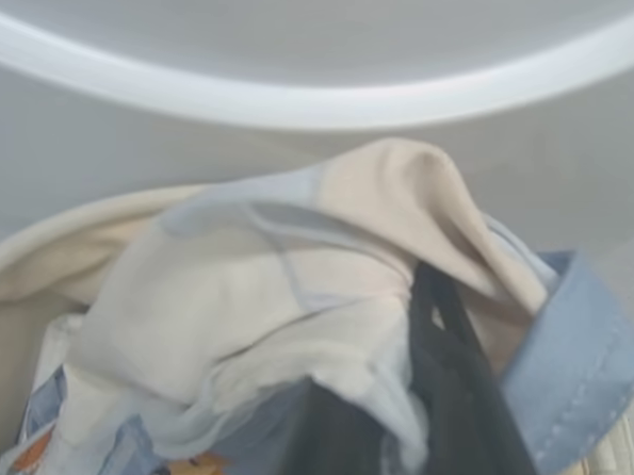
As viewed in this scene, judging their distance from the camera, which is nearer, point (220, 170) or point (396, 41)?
point (396, 41)

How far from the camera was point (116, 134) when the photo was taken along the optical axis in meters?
0.289

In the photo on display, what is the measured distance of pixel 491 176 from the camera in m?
0.275

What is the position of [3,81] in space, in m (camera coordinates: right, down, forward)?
(-0.143, -0.073, 0.265)

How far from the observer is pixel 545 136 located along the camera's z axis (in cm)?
24.0

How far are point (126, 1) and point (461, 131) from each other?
6.20 inches

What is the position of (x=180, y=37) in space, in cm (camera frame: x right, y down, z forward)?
(-6.1, -9.1, 24.7)

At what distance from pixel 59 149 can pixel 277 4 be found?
15.6cm

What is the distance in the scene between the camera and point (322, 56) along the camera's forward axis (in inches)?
9.55

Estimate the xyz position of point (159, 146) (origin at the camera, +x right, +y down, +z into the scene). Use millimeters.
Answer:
(-82, -48, 294)

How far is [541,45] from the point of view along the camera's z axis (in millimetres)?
207

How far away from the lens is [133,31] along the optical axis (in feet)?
0.809

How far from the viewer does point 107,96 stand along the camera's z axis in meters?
0.266

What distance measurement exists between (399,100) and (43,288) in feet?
0.639

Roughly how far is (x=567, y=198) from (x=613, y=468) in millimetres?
144

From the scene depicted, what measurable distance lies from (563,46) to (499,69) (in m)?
0.030

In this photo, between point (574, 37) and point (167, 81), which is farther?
point (167, 81)

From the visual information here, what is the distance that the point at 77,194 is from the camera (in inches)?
13.77

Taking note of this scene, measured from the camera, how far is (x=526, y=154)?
25.5 centimetres

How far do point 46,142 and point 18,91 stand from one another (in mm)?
40
